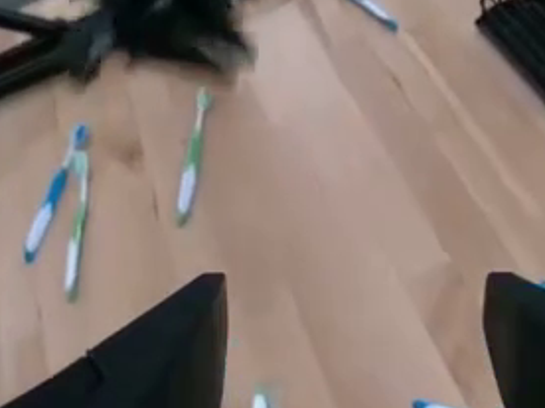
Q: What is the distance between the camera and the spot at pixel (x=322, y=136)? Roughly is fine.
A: I'd say 26 in.
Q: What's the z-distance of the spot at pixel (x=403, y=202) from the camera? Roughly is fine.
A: Estimated at 24 in.
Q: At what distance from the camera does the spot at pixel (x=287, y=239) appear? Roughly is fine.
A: Looks like 24 in.
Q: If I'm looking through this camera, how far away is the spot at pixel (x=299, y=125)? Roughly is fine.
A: It's about 27 in away.
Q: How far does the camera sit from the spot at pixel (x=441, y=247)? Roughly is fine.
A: Around 22 in.
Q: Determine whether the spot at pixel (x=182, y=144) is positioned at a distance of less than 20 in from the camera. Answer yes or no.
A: No.
